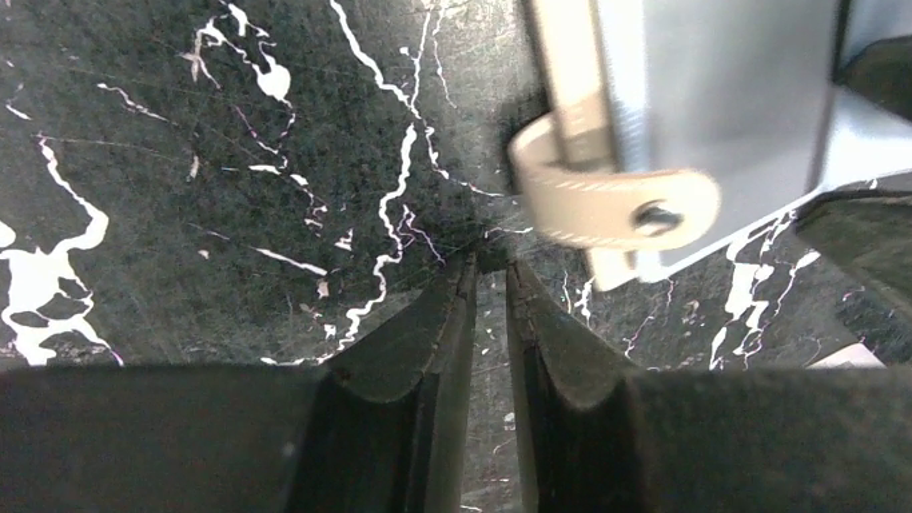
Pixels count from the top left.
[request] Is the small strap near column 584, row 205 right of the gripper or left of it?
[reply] right
